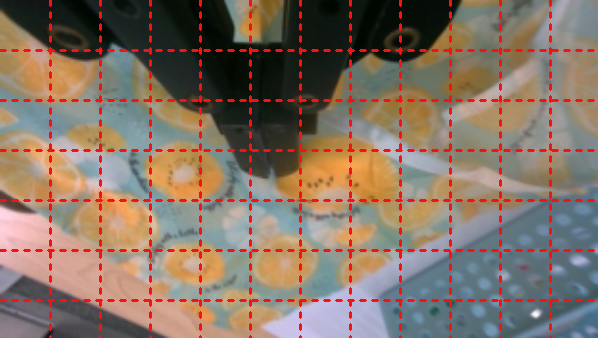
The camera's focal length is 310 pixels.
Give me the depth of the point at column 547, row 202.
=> 9.6 inches
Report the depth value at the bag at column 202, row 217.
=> 8.5 inches
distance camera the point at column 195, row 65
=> 2.4 inches
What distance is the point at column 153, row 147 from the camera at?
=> 7.4 inches
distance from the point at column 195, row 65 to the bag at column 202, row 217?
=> 6.8 inches
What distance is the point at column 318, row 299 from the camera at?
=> 11.3 inches
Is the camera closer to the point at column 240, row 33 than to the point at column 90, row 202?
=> Yes
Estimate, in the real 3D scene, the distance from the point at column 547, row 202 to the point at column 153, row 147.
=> 11.7 inches
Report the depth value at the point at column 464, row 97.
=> 7.1 inches
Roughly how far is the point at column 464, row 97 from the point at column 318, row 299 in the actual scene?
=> 8.3 inches
